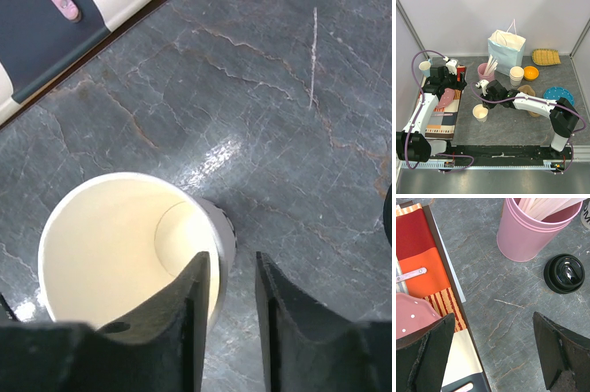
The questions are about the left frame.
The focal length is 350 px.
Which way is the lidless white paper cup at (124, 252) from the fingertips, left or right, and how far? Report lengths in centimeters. 6.5 cm left.
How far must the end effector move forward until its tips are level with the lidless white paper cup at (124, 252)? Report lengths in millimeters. 35 mm.
